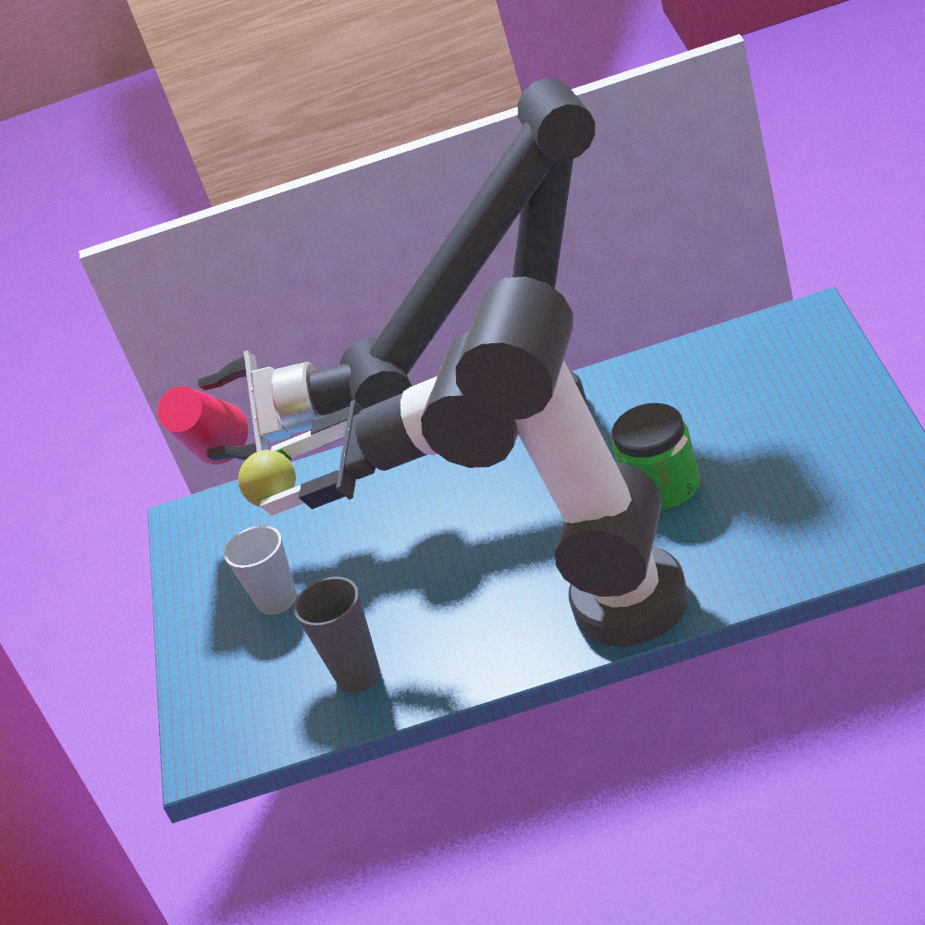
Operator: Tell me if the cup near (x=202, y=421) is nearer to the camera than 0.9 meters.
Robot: no
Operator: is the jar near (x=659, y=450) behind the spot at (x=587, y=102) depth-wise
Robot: no
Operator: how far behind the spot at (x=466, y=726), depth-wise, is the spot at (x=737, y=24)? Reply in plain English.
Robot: The camera's distance to the spot at (x=737, y=24) is greater than its distance to the spot at (x=466, y=726) by 2.51 meters.
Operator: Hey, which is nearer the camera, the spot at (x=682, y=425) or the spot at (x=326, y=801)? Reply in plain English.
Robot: From the camera's viewpoint, the closer of the spot at (x=682, y=425) and the spot at (x=326, y=801) is the spot at (x=682, y=425).
